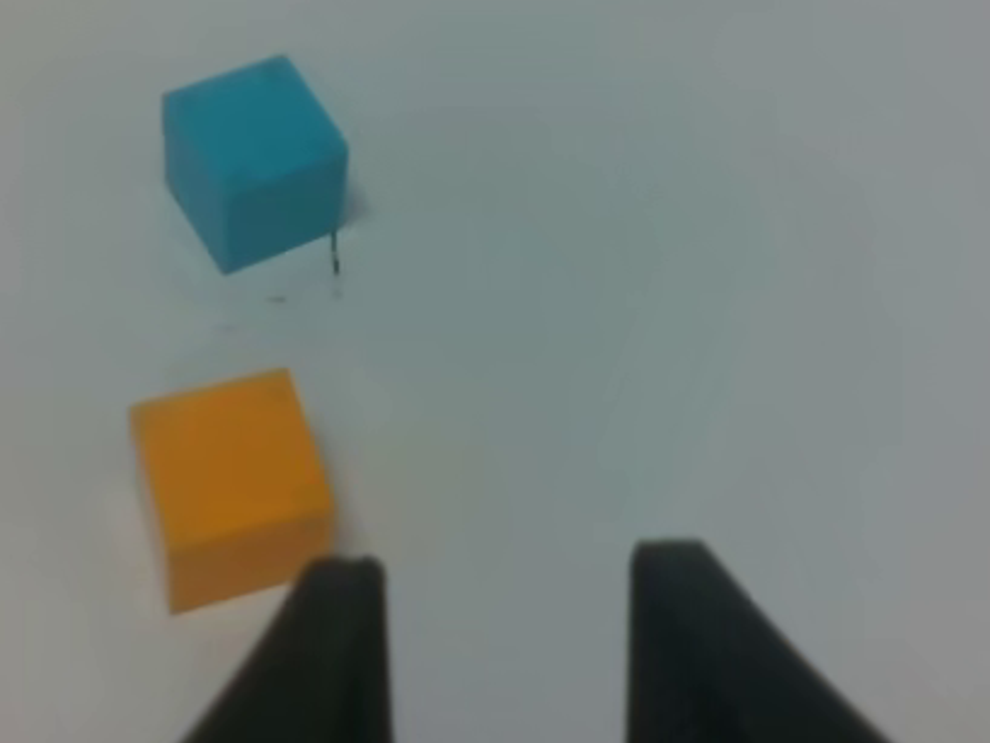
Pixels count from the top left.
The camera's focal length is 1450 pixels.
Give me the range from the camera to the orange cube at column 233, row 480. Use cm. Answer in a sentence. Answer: In this image, the depth of the orange cube at column 233, row 480 is roughly 35.3 cm.
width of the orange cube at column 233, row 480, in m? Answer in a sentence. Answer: In reality, the orange cube at column 233, row 480 is 0.041 m wide.
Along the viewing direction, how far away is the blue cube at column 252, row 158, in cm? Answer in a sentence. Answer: Looking through the camera, the blue cube at column 252, row 158 is about 41.1 cm away.
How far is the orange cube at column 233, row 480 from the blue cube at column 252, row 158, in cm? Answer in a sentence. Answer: Measured point to point, the orange cube at column 233, row 480 and the blue cube at column 252, row 158 are 10.1 cm apart.
